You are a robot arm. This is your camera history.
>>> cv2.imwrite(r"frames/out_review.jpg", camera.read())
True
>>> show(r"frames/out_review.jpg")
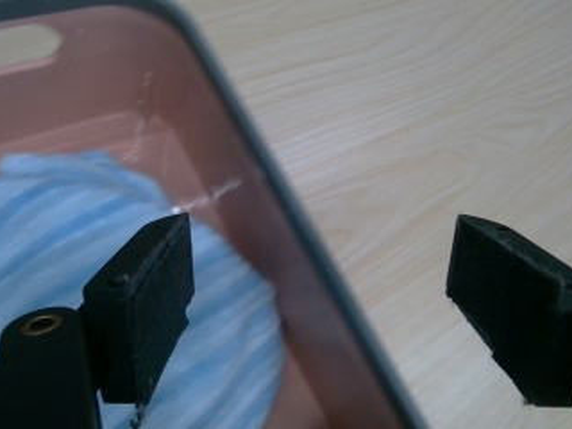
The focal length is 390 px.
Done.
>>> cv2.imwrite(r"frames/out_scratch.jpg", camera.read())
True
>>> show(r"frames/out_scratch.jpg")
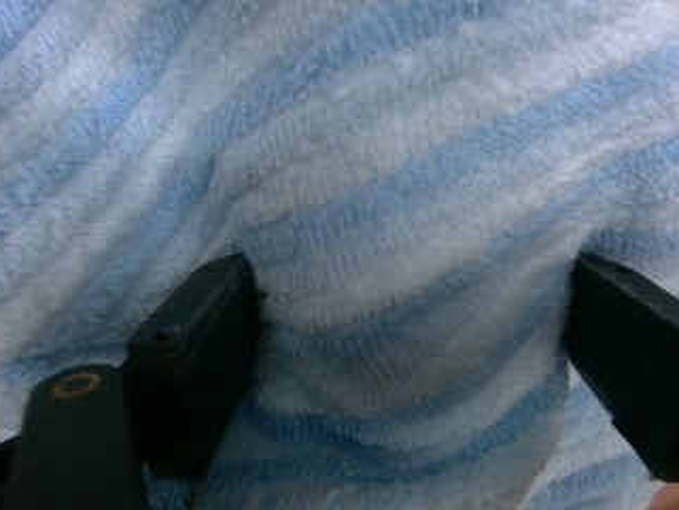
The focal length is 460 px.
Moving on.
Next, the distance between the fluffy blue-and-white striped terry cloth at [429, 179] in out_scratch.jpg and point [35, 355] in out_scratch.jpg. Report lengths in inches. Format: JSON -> {"value_in": 3.4}
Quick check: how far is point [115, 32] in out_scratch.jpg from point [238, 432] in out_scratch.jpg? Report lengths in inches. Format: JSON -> {"value_in": 3.2}
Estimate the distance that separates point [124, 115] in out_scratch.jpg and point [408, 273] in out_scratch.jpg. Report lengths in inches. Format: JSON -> {"value_in": 2.5}
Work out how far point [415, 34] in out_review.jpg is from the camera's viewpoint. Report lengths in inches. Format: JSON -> {"value_in": 13.8}
